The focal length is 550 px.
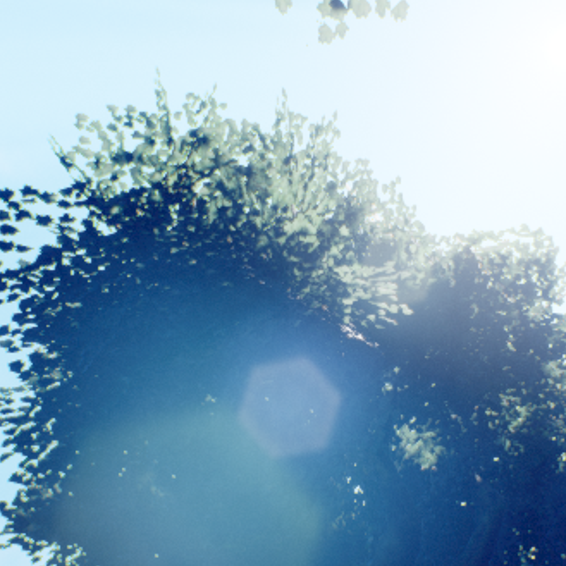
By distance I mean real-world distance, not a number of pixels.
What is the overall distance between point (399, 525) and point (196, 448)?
24.7 feet

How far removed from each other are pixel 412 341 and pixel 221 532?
358 inches

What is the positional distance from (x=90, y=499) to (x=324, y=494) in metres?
9.16

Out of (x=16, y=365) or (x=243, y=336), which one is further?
(x=16, y=365)

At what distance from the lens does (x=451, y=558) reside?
72.5ft

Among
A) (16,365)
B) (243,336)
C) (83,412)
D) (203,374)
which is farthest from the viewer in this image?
(83,412)

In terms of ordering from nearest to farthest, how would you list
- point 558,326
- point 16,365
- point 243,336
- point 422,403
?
point 243,336, point 16,365, point 558,326, point 422,403

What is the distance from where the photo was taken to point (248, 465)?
17.5 meters

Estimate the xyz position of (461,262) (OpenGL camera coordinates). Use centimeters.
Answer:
(658, 72, -1958)

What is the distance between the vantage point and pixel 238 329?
1199cm

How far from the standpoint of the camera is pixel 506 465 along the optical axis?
2428 cm

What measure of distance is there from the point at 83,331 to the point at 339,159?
8775 millimetres

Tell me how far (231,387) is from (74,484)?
8.79m

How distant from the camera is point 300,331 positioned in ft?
56.0

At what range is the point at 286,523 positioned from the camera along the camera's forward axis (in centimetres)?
1484

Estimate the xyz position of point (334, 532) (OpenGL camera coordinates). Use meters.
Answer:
(1.85, -8.84, -18.70)

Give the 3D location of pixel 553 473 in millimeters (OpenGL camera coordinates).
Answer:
(11807, -8360, -22196)

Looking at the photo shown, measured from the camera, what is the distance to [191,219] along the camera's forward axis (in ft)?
46.2

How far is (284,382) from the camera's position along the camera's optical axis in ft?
56.5

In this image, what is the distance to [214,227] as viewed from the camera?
11.6m

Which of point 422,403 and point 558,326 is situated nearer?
point 558,326

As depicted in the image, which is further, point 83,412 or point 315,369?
point 83,412

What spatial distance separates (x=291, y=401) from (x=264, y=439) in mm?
1990
